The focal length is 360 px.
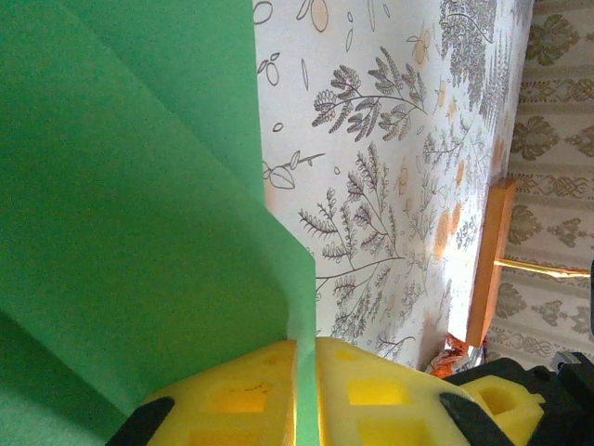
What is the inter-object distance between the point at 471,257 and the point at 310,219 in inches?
13.34

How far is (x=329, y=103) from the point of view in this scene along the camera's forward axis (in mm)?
117

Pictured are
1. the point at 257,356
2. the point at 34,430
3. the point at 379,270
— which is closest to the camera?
the point at 34,430

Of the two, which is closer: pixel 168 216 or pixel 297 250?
pixel 168 216

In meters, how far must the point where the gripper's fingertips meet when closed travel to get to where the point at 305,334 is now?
0.007

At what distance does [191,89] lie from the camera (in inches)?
2.82

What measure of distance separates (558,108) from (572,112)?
0.063 ft

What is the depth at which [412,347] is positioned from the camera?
0.844ft

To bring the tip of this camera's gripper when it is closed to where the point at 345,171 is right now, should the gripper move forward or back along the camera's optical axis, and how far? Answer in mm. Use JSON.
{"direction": "forward", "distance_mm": 39}

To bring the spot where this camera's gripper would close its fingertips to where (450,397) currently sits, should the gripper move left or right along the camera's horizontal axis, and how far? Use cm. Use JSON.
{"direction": "right", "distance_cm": 2.4}

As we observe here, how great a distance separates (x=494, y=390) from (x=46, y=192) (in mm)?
160

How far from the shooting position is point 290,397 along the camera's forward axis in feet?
0.21

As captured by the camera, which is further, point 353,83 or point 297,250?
point 353,83

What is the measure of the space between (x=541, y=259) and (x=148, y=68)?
2.247 feet

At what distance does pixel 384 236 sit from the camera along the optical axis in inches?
6.91

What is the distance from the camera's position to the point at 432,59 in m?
0.19

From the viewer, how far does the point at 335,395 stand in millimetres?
64

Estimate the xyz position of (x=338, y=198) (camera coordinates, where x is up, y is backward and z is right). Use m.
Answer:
(0.009, -0.132, 0.014)

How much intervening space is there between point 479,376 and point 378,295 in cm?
5.6

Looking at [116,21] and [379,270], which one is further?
[379,270]

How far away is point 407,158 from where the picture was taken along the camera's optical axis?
18.4 cm

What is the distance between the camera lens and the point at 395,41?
0.491 ft

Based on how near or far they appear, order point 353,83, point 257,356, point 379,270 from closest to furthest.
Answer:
point 257,356 < point 353,83 < point 379,270

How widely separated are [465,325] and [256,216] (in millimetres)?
452

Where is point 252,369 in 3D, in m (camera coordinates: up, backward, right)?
(-0.030, -0.074, -0.010)

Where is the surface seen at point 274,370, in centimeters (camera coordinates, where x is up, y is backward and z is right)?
(-3.0, -7.4, -0.5)

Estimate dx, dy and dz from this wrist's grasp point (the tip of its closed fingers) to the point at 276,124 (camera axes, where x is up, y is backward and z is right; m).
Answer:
(0.061, -0.004, -0.008)
